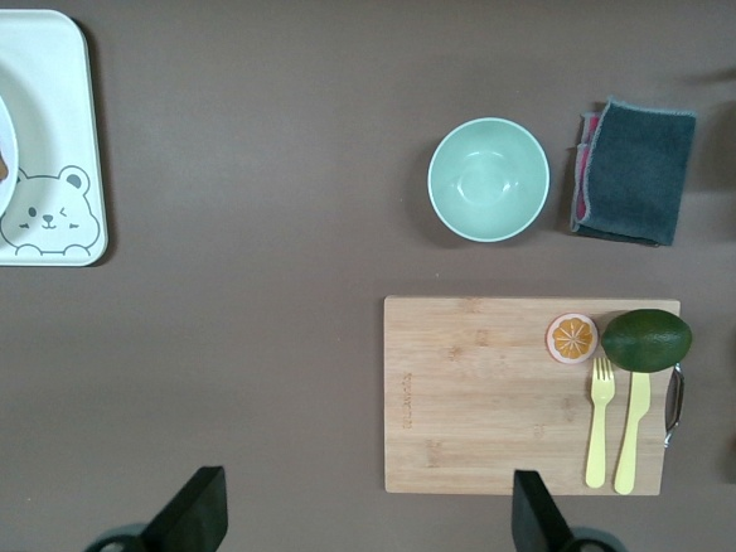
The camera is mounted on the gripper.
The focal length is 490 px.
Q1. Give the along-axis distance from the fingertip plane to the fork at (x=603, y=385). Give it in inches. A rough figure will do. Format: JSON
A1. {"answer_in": 15}

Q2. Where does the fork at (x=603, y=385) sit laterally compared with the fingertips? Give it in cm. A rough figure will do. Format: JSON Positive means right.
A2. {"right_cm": 24}

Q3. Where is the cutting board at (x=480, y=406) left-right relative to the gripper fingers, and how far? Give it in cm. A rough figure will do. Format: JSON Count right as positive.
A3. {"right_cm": 10}

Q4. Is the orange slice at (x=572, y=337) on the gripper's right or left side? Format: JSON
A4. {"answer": "right"}

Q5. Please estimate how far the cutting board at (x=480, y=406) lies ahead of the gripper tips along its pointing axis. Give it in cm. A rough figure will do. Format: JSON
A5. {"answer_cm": 39}

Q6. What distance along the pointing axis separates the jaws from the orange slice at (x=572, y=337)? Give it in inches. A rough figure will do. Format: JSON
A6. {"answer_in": 15}

